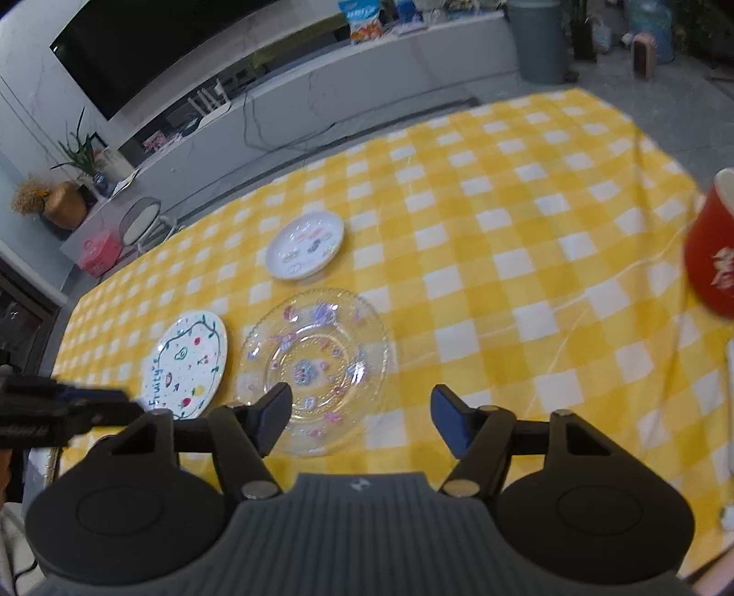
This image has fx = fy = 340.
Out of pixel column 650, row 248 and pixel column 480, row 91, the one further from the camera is pixel column 480, row 91.
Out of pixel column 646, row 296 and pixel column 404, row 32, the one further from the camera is pixel column 404, row 32.
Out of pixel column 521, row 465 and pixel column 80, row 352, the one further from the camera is pixel column 80, row 352.
